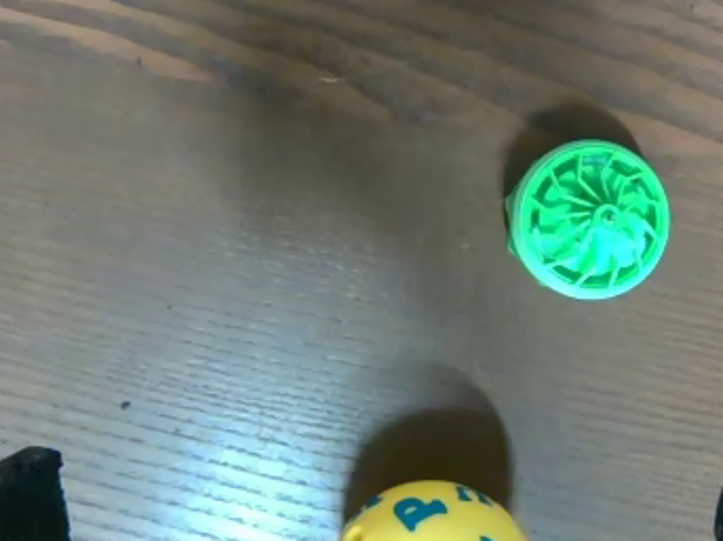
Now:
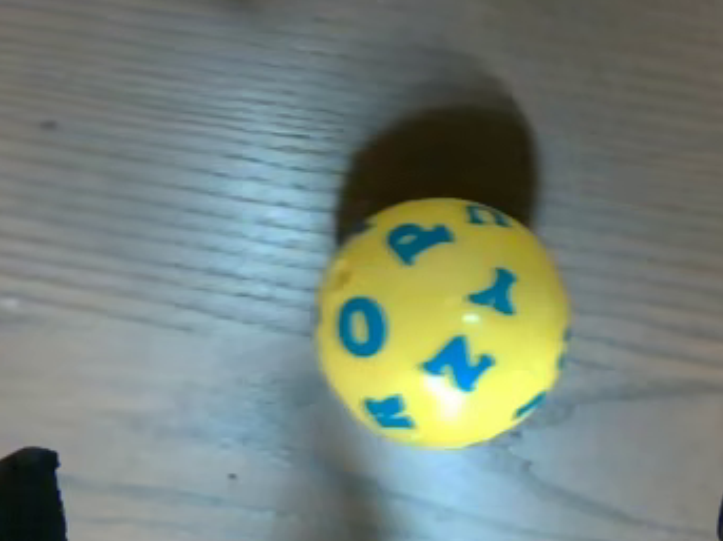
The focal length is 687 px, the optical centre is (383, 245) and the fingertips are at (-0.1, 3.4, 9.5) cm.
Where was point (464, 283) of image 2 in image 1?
out of view
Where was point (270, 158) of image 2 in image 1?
[297, 443]
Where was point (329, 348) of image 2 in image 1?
out of view
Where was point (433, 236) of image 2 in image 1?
[431, 508]
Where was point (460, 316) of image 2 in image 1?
out of view
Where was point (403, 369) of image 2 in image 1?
out of view
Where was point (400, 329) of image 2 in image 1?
out of view
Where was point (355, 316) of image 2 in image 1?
out of view
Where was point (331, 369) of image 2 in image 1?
out of view
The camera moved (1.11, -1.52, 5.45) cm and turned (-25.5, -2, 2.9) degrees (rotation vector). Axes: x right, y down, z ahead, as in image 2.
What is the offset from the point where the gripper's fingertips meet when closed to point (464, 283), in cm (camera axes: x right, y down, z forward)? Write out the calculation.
Same point in image 1: out of view, so can't triangulate
Estimated depth ≈ 15.2 cm
Right of the camera = (x - centre x) * depth / focal length = (464 - 383) * 15.2 / 687 = 1.8 cm
Down from the camera = (y - centre y) * depth / focal length = (283 - 245) * 15.2 / 687 = 0.8 cm
Offset = (right, down, depth) - fingertips = (1.8, 0.8, 15.2) - (-0.1, 3.4, 9.5) = (1.9, -2.6, 5.7) cm
Would closing now pinch that exact spot? no
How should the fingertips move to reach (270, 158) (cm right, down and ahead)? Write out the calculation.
Same point in image 1: (297, 443)
Lens distortion: small
With the camera's turn undone = (297, 443) rotated by (25.5, 2, -2.9) degrees = (326, 134)
Parallax in x = 326 - 270 = 56 px
Pixels from centre = 326 - 383 = -57 px
Depth = (focal length * move right - pixels from centre * move ahead) / parallax = (687 * 1.11 - (-57) * 5.45) / 56 = (762.57 - (-310.65)) / 56 = 1073.22 / 56 = 19.2 cm
Right of the camera = (x - centre x) * depth / focal length = (270 - 383) * 19.2 / 687 = -3.2 cm
Down from the camera = (y - centre y) * depth / focal length = (158 - 245) * 19.2 / 687 = -2.4 cm
Offset = (right, down, depth) - fingertips = (-3.2, -2.4, 19.2) - (-0.1, 3.4, 9.5) = (-3.1, -5.8, 9.7) cm
Would closing now pinch that exact spot? no
